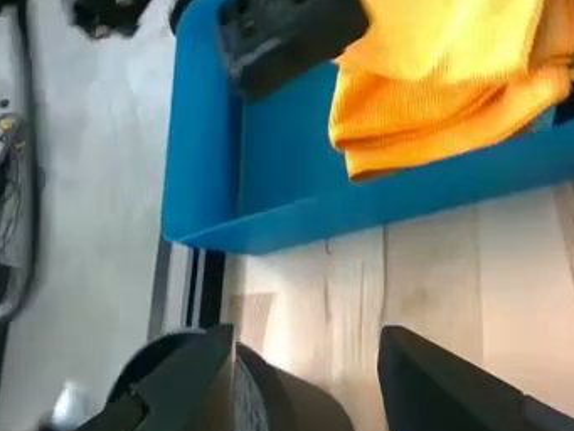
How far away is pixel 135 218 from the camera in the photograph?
2090mm

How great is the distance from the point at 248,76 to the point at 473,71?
13.0 cm

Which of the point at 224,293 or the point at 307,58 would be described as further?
the point at 224,293

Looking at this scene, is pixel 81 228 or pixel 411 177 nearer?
pixel 411 177

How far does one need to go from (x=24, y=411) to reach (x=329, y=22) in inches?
99.23

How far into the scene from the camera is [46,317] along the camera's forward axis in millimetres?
2303

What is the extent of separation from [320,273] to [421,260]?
0.220 feet

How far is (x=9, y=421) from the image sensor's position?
230.0 centimetres

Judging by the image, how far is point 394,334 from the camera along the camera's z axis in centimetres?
10.1

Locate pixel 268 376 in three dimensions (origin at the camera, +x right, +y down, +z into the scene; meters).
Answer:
(-0.009, 0.072, 0.240)

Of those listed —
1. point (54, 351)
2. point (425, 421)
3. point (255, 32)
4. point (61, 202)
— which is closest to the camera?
point (425, 421)

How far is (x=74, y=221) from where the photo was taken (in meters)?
2.383

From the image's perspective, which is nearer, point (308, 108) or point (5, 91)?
point (308, 108)

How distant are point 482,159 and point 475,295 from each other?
76 mm

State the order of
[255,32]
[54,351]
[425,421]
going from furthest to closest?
[54,351], [255,32], [425,421]

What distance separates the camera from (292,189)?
376 millimetres

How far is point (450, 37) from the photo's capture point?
0.292m

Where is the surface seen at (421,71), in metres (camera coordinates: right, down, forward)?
(0.070, -0.075, 0.295)

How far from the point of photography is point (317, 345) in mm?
327

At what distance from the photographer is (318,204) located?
0.286m

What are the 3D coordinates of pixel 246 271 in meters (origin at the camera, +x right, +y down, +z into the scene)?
(-0.029, 0.040, 0.382)

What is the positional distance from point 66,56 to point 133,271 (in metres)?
1.528

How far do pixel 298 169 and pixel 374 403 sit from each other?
16.3 centimetres
